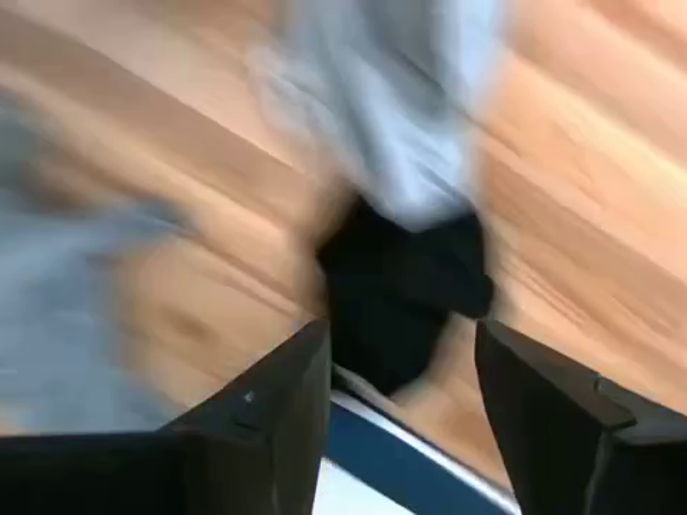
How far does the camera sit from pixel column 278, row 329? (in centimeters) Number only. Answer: 37.1
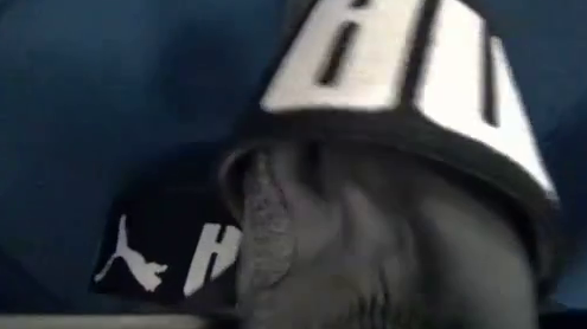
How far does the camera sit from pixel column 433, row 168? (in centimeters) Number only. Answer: 6.6
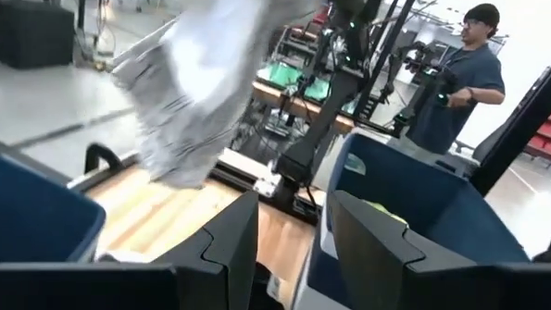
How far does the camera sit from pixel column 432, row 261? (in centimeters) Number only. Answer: 5.9
